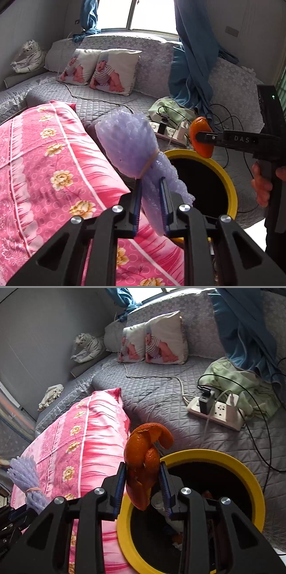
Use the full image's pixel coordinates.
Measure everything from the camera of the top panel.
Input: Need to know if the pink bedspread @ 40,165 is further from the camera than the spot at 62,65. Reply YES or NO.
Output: NO
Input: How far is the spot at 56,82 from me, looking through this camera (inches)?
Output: 41.1 in from the camera.
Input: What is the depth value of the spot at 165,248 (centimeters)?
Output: 17.7 cm.
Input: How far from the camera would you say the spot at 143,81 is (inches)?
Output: About 39.5 in from the camera.
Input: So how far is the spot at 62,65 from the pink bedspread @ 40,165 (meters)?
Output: 1.656 m or so.
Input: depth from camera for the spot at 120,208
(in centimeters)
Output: Around 7.5 cm.
